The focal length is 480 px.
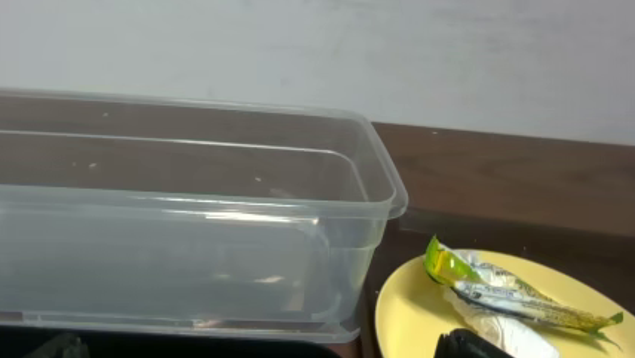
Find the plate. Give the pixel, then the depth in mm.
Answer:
(420, 351), 309 mm

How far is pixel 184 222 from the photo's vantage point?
9.95 inches

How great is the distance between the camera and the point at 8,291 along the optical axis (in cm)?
27.1

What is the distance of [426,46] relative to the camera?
0.59 meters

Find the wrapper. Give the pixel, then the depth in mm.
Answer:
[517, 296], 314 mm

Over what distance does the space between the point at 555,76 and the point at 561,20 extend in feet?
0.22

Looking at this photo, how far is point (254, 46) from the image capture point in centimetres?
56.5

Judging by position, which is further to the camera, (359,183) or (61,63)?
(61,63)

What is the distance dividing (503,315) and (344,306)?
3.77 inches

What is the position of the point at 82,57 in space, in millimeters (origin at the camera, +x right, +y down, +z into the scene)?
(-282, -146, 550)

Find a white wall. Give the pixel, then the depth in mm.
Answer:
[257,8], 545 mm

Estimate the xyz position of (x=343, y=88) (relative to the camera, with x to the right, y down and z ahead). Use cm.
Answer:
(3.0, -11.1, 60.2)

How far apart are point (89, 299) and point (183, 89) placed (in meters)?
0.35

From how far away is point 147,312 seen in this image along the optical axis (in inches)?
11.40

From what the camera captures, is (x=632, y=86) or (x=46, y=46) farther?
(x=632, y=86)

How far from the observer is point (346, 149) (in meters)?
0.37

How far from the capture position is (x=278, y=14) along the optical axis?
0.55 metres

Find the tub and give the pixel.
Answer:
[110,217]

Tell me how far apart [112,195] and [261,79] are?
1.214 feet

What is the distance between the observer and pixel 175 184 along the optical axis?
397 mm

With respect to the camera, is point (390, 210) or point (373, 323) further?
point (373, 323)
